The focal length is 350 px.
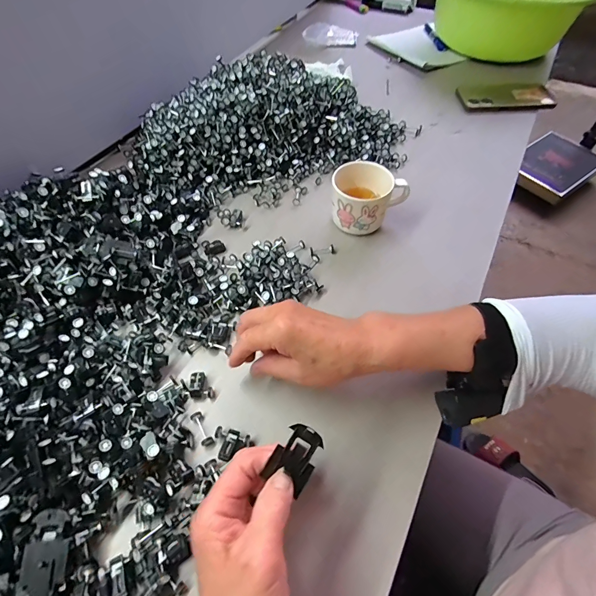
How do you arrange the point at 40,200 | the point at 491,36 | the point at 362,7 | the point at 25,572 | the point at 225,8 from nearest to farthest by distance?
1. the point at 25,572
2. the point at 40,200
3. the point at 491,36
4. the point at 362,7
5. the point at 225,8

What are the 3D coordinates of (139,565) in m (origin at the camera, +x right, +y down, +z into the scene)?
(-0.121, 0.204, 0.268)

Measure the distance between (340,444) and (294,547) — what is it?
89 mm

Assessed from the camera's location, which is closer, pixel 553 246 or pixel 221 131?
pixel 221 131

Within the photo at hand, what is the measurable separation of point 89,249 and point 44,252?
5.0cm

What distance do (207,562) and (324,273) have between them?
0.299 metres

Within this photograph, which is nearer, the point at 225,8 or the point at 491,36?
the point at 491,36

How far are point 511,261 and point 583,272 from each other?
9.80 inches

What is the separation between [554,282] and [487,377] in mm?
1361

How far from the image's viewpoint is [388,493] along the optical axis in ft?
1.004

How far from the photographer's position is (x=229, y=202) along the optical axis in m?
0.499

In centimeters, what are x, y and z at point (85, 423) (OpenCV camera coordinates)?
(-18.6, 10.9, 30.7)

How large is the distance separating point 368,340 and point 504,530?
1.232ft

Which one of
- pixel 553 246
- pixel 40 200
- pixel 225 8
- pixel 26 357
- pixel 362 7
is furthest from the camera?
pixel 553 246

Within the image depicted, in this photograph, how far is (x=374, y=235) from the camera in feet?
1.532

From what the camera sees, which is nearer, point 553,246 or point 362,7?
point 362,7

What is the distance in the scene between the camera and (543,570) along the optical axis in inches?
11.59

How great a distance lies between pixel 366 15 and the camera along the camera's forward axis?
886 mm

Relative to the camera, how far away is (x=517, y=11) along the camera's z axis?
65.0 centimetres

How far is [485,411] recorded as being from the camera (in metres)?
0.312

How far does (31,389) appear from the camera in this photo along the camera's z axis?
316 mm

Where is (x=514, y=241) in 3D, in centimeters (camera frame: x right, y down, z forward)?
(86.8, -22.4, 141.0)

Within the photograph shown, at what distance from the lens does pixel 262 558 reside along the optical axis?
197 mm
